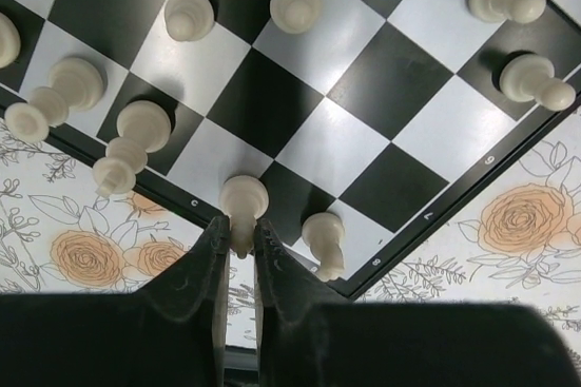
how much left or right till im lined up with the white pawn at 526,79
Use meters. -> right 0.092 m
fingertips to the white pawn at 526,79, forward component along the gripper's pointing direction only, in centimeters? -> 2.6 cm
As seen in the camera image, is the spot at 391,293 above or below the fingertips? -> below
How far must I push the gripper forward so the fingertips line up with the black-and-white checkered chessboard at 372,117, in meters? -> 0.031 m
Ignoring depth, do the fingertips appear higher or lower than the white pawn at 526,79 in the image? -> lower
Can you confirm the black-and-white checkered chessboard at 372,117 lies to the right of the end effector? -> yes
